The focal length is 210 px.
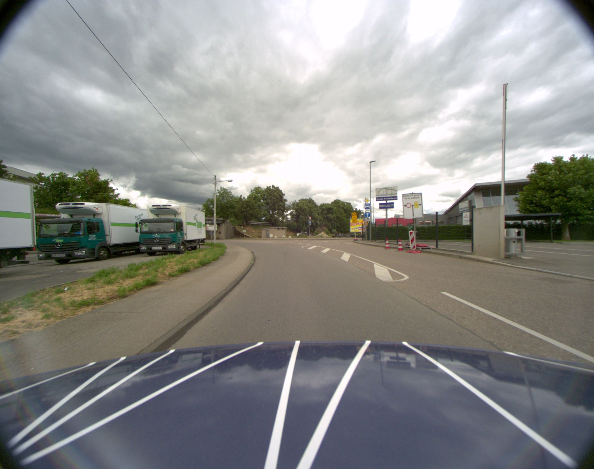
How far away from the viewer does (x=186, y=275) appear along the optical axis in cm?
767

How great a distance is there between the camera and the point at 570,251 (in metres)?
12.2

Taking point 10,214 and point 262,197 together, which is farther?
point 262,197

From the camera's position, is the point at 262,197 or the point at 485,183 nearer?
the point at 485,183

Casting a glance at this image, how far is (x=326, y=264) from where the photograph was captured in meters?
10.7

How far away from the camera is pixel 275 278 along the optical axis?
25.3ft

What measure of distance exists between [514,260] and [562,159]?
24973 mm

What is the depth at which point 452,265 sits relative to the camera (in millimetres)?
8719

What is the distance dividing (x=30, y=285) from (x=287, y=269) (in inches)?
346

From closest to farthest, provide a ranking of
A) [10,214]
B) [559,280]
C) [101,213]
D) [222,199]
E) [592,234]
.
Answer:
[559,280]
[10,214]
[101,213]
[592,234]
[222,199]

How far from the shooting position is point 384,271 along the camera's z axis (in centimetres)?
828

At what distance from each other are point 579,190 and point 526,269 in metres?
22.1

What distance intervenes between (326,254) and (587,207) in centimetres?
2545

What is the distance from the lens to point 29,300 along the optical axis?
15.5 ft

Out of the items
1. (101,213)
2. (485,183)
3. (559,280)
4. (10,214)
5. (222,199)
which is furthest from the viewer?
(222,199)

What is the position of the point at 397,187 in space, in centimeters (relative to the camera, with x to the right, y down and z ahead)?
(1913, -950, 4028)

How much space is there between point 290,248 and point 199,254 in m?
8.86

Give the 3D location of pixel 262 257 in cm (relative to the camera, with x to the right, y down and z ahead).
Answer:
(-246, 147, 1457)

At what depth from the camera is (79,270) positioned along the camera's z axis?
943 cm

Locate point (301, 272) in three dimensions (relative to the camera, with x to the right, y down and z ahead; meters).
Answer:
(0.16, 1.51, 8.73)

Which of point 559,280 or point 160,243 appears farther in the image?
point 160,243

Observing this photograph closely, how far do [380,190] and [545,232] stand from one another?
913 inches

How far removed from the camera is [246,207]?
61.7m
